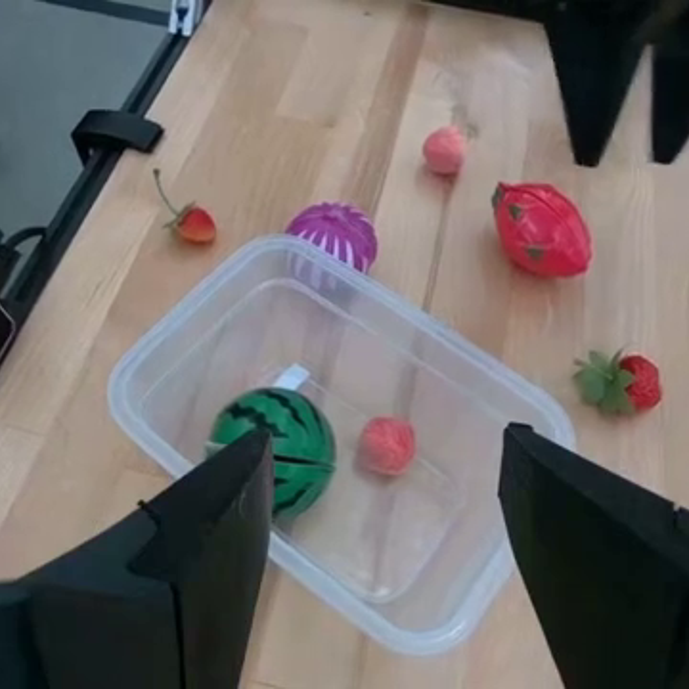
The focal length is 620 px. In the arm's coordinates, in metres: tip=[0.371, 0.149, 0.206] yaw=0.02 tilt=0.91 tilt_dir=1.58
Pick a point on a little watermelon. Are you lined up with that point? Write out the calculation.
Little watermelon: pixel (276, 410)
Where the gripper would land if lowered vertically: (348, 590)
Offset right in the picture ≈ -0.029 m
Offset up in the picture ≈ 0.078 m
Picture right, in the arm's axes = (cos(yaw), sin(yaw)) = (cos(0.02), sin(0.02)) = (1.000, 0.020)
Picture up, in the arm's axes = (-sin(yaw), cos(yaw)) = (-0.020, 1.000)
Move = offset right × picture right + offset up × picture up = -0.029 × (1.000, 0.020) + 0.078 × (-0.020, 1.000) = (-0.031, 0.077) m
New position = tip + move = (0.371, 0.149) + (-0.031, 0.077) = (0.340, 0.226) m
Length of the move = √((-0.031)² + 0.077²) = 0.083 m
Lined up (within 0.02 m)? 0.083 ≥ 0.02, so no
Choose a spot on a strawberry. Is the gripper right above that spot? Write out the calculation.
Strawberry: pixel (621, 379)
Where the gripper would land if lowered vertically: (348, 590)
Offset right in the picture ≈ 0.152 m
Offset up in the picture ≈ 0.118 m
Picture right, in the arm's axes = (cos(yaw), sin(yaw)) = (cos(0.02), sin(0.02)) = (1.000, 0.020)
Picture up, in the arm's axes = (-sin(yaw), cos(yaw)) = (-0.020, 1.000)
Move = offset right × picture right + offset up × picture up = 0.152 × (1.000, 0.020) + 0.118 × (-0.020, 1.000) = (0.150, 0.121) m
New position = tip + move = (0.371, 0.149) + (0.150, 0.121) = (0.521, 0.270) m
Length of the move = √(0.150² + 0.121²) = 0.193 m
Lined up (within 0.02 m)? 0.193 ≥ 0.02, so no
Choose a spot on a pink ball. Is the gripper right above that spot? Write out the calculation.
Pink ball: pixel (446, 142)
Where the gripper would land if lowered vertically: (348, 590)
Offset right in the picture ≈ 0.075 m
Offset up in the picture ≈ 0.294 m
Picture right, in the arm's axes = (cos(yaw), sin(yaw)) = (cos(0.02), sin(0.02)) = (1.000, 0.020)
Picture up, in the arm's axes = (-sin(yaw), cos(yaw)) = (-0.020, 1.000)
Move = offset right × picture right + offset up × picture up = 0.075 × (1.000, 0.020) + 0.294 × (-0.020, 1.000) = (0.069, 0.295) m
New position = tip + move = (0.371, 0.149) + (0.069, 0.295) = (0.440, 0.444) m
Length of the move = √(0.069² + 0.295²) = 0.303 m
Lined up (within 0.02 m)? 0.303 ≥ 0.02, so no
